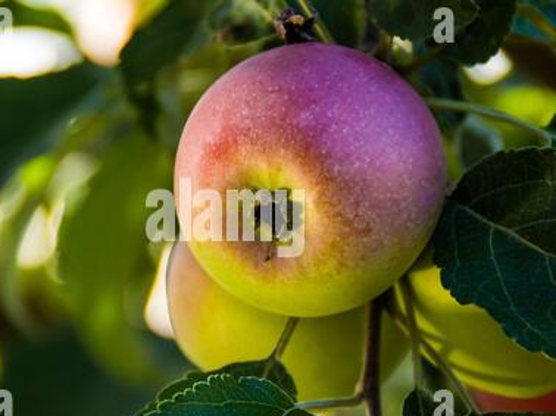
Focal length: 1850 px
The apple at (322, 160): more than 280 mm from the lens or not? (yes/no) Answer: Yes.
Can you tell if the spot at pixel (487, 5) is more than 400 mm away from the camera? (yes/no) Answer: Yes.
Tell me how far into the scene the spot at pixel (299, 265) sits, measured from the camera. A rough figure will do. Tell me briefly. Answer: Maybe 471 mm.
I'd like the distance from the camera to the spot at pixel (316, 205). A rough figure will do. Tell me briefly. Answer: 463 mm or so.
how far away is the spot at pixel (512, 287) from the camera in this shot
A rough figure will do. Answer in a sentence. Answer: The depth is 477 mm.
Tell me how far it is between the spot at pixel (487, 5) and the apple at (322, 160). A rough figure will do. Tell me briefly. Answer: Straight line: 79 mm.
